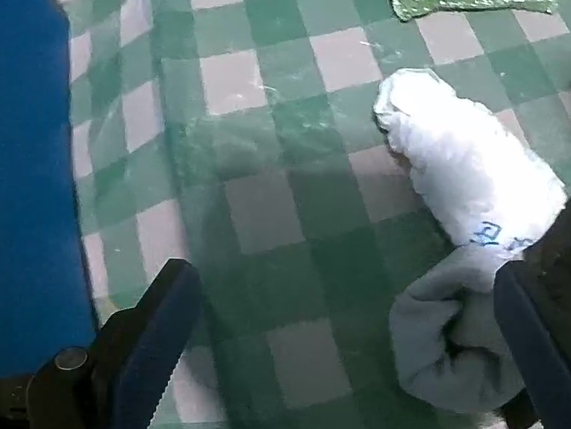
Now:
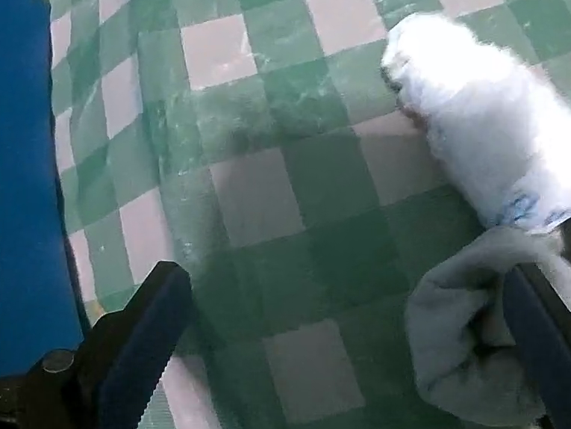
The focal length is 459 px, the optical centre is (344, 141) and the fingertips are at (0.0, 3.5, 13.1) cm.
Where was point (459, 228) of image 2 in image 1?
[436, 247]
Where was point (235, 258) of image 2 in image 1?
[243, 263]
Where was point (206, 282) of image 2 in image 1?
[215, 281]
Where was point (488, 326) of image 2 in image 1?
[458, 330]
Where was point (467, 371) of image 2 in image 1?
[441, 366]
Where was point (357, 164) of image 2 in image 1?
[352, 186]
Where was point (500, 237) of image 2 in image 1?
[472, 256]
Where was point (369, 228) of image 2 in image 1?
[360, 241]
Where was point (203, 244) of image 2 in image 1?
[215, 249]
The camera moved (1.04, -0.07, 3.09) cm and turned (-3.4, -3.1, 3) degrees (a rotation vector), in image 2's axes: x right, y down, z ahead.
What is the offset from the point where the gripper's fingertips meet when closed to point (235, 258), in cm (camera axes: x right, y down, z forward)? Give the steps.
Match in image 1: (243, 263)
Lens distortion: small
Corrected for the turn = (243, 263) rotated by (3.4, 3.1, -3) degrees = (276, 238)
Parallax in x = 276 - 235 = 41 px
Pixels from centre = 276 - 344 = -68 px
Depth = (focal length * move right - pixels from centre * move ahead) / parallax = (459 * 1.04 - (-68) * 3.09) / 41 = (477.36 - (-210.12)) / 41 = 687.48 / 41 = 16.8 cm
Right of the camera: about -4.2 cm
Down from the camera: about 4.5 cm
From the fingertips = (right, down, depth) - fingertips = (-4.2, 4.5, 16.8) - (0.0, 3.5, 13.1) = (-4.2, 1.0, 3.7) cm
Is that point where the fingertips would close? no
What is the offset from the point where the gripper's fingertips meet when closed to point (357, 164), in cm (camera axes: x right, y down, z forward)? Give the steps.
Match in image 1: (352, 186)
Lens distortion: small
Corrected for the turn = (352, 186) rotated by (3.4, 3.1, -3) degrees = (378, 158)
Parallax in x = 378 - 357 = 21 px
Pixels from centre = 378 - 344 = 34 px
Depth = (focal length * move right - pixels from centre * move ahead) / parallax = (459 * 1.04 - 34 * 3.09) / 21 = (477.36 - 105.06) / 21 = 372.3 / 21 = 17.7 cm
Right of the camera = (x - centre x) * depth / focal length = (357 - 344) * 17.7 / 459 = 0.5 cm
Down from the camera = (y - centre y) * depth / focal length = (164 - 141) * 17.7 / 459 = 0.9 cm
From the fingertips = (right, down, depth) - fingertips = (0.5, 0.9, 17.7) - (0.0, 3.5, 13.1) = (0.5, -2.6, 4.6) cm
Is that point where the fingertips would close? no
